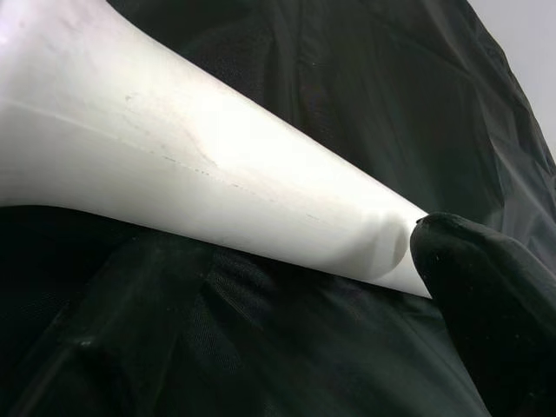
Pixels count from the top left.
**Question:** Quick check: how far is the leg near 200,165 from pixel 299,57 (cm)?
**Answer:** 14.2 cm

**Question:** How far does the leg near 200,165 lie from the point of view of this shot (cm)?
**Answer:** 6.5 cm

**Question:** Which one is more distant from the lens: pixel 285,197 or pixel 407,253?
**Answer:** pixel 407,253

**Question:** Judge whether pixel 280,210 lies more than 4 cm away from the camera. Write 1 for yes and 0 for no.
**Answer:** 1

